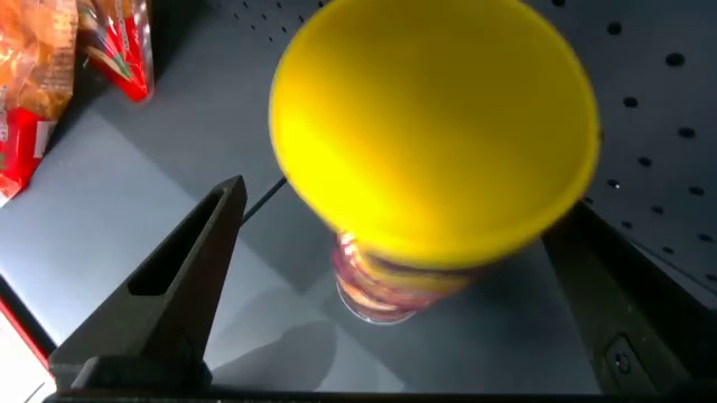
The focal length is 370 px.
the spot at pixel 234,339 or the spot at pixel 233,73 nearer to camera spot at pixel 234,339
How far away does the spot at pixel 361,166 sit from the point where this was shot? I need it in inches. 3.0
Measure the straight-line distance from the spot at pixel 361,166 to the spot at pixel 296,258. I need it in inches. 8.5
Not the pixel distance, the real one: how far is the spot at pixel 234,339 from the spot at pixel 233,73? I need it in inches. 9.8
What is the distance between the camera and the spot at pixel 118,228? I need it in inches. 11.4
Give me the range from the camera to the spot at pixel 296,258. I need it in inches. 11.0
